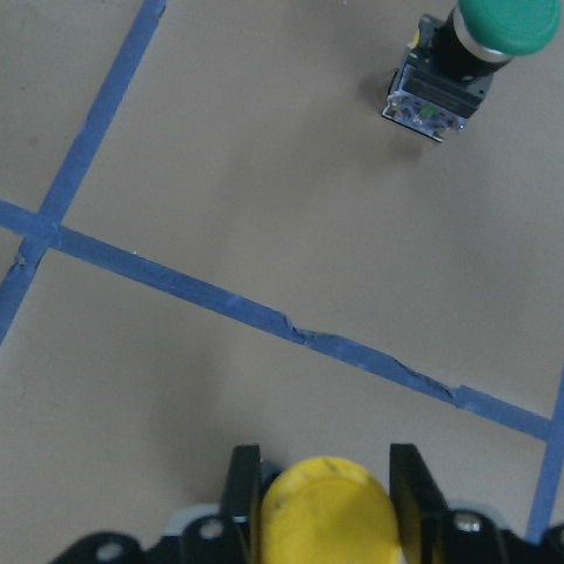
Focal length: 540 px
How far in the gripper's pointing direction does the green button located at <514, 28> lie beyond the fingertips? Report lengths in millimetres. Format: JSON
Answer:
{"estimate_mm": 36}
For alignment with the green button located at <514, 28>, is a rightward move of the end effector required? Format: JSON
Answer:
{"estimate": true}
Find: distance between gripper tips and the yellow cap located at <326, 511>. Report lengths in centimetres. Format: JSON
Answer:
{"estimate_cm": 1.6}
